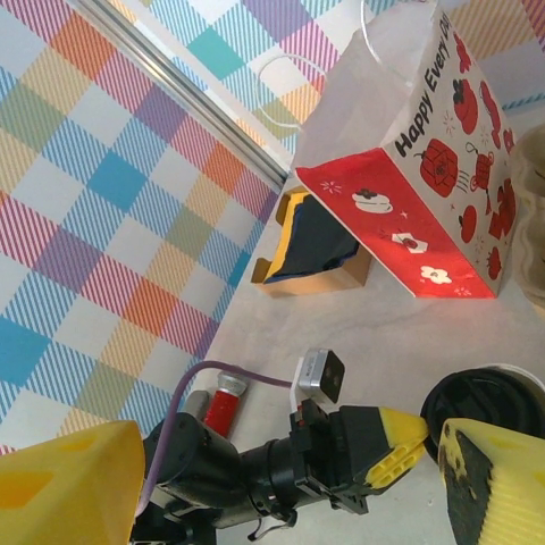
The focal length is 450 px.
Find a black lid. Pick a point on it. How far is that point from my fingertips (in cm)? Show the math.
Where the fingertips would meet: at (290, 442), depth ≈ 9.3 cm
Black lid: at (488, 396), depth ≈ 34.0 cm
Ahead = object depth - fingertip depth = 34.0 - 9.3 = 24.7 cm
Right of the fingertips ≈ 15.6 cm
Down from the fingertips ≈ 5.9 cm
Total distance = √(ahead² + right² + down²) = √(24.7² + 15.6² + 5.9²) = 29.8 cm
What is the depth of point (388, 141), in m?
0.364
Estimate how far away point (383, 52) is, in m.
0.440
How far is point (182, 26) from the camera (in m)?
0.795
